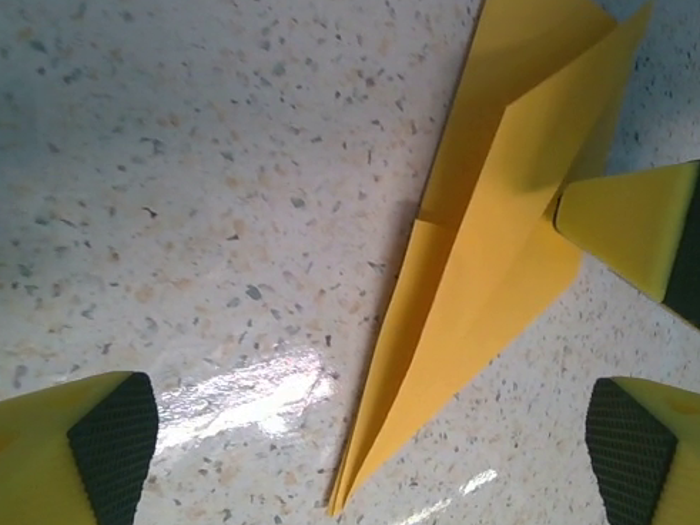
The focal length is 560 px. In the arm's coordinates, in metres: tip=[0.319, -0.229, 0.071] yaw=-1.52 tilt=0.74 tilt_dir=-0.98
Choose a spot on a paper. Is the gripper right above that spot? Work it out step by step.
Paper: at (536, 106)
Where the gripper would land: (225, 310)
Error right in the image ~ 0.094 m
Error up in the image ~ 0.052 m
Image right, in the arm's axes = (cos(yaw), sin(yaw)) = (cos(-1.52), sin(-1.52)) = (0.051, -0.999)
Image up, in the arm's axes = (-sin(yaw), cos(yaw)) = (0.999, 0.051)
Move = error right * image right + error up * image up = 0.094 * (0.051, -0.999) + 0.052 * (0.999, 0.051) = (0.057, -0.091) m
New position = tip + move = (0.319, -0.229) + (0.057, -0.091) = (0.376, -0.320) m
Distance to move = sqrt(0.057**2 + (-0.091)**2) = 0.107 m
Lined up (within 0.02 m)? 0.107 >= 0.02, so no
